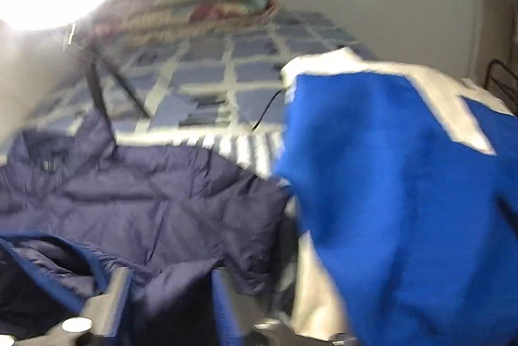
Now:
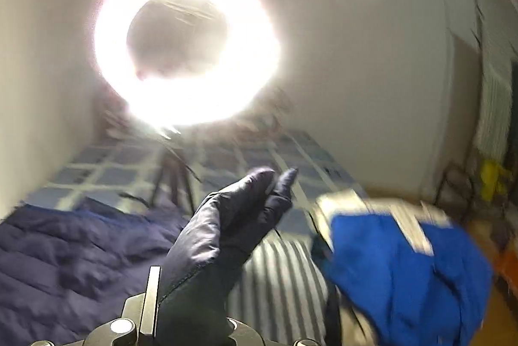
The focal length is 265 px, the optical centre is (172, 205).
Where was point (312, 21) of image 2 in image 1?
out of view
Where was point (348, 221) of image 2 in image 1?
[322, 84]
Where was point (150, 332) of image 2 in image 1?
on the gripper
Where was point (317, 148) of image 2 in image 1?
[330, 26]
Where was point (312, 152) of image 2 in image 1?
[323, 30]
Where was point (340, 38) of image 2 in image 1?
out of view
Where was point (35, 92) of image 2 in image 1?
out of view
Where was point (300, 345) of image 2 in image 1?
on the gripper
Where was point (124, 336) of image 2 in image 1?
on the gripper
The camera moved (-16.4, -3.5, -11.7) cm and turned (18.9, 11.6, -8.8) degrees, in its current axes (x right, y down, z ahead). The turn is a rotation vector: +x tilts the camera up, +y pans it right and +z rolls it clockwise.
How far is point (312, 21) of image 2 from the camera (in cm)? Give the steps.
Same point in image 1: out of view, so can't triangulate
Depth by eye: about 101.6 cm
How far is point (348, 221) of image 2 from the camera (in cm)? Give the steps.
Same point in image 1: (322, 84)
Lens distortion: too large to triangulate
Depth by eye: about 30.6 cm
